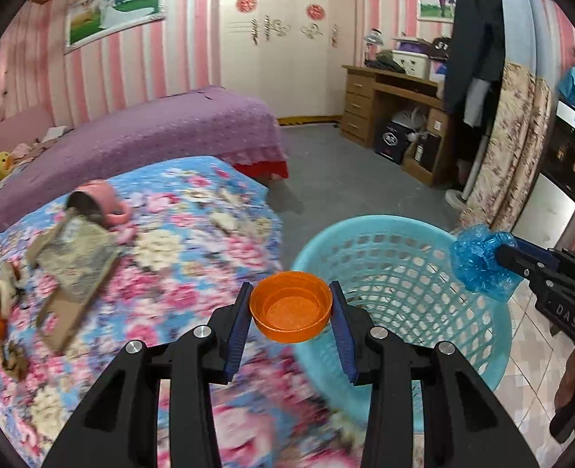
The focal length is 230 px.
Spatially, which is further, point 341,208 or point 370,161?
point 370,161

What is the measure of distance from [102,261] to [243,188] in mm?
265

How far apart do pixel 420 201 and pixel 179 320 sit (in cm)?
143.7

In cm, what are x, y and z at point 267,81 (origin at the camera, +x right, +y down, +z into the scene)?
(-20.5, -154.4, 200.7)

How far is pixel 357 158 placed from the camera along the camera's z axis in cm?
172.4

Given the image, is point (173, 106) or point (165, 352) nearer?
point (165, 352)

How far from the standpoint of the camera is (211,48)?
198.6 centimetres

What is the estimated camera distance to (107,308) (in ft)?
0.589

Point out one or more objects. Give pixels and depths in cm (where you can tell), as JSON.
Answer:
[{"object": "pink mug", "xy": [101, 206], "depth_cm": 23.7}, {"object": "crinkled grey wrapper", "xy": [76, 259]}, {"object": "orange cap", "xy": [292, 312], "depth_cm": 10.7}, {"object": "crumpled blue plastic bag", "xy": [479, 261], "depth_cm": 14.3}, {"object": "flowered bedspread", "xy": [184, 255], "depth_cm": 22.7}, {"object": "light blue basket", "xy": [403, 278], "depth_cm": 31.5}]

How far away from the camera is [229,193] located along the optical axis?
1.161ft

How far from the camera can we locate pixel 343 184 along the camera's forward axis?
4.548 feet

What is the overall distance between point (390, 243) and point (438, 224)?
3.447 ft

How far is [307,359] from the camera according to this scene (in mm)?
147

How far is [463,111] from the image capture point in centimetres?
92.1

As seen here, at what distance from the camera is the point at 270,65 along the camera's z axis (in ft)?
6.245

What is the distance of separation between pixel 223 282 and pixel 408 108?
202.9 cm

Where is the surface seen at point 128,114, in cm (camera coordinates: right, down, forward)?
(-116.8, -86.4, 124.8)

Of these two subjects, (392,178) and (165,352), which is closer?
(165,352)
